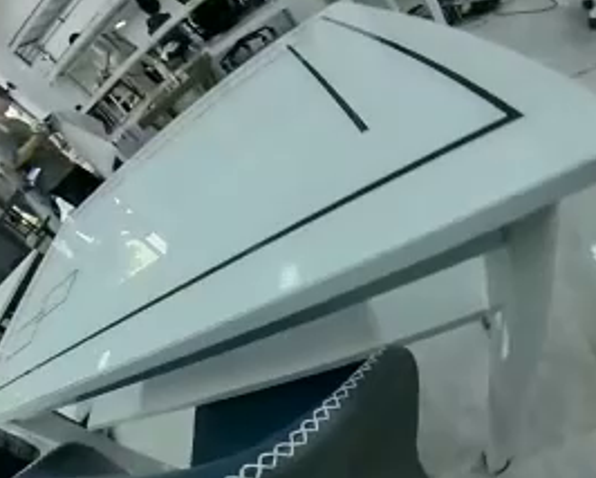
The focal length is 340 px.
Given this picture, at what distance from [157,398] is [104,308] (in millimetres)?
241

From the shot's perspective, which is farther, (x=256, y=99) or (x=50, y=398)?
(x=256, y=99)

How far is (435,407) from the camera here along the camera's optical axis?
2.640 feet

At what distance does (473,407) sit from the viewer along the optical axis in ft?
2.514

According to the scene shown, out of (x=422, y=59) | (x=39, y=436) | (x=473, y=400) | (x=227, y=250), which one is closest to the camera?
(x=227, y=250)

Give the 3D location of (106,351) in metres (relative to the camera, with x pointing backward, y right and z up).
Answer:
(-0.239, -0.156, -0.089)

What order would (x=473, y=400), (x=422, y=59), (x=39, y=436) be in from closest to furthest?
1. (x=422, y=59)
2. (x=39, y=436)
3. (x=473, y=400)

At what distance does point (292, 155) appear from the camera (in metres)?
0.291

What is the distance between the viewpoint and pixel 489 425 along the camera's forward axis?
71.7 cm

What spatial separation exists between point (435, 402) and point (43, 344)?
0.877m

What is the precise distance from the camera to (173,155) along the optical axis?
1.645ft

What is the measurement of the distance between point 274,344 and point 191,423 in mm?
906

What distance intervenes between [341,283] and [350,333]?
21.9 centimetres

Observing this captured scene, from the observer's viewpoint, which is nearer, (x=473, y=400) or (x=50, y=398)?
(x=50, y=398)

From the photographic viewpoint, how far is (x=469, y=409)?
76.8 cm

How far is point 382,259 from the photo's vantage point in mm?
184

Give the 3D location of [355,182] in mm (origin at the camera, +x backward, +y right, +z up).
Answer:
(-224, 35, 35)

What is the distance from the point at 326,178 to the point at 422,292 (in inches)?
8.30

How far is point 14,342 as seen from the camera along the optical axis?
40.2cm

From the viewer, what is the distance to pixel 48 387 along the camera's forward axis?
251 mm

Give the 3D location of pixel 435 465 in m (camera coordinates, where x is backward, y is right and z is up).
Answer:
(-0.703, 0.358, -0.493)

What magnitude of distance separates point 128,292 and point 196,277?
0.095 m

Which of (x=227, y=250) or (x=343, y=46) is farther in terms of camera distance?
(x=343, y=46)
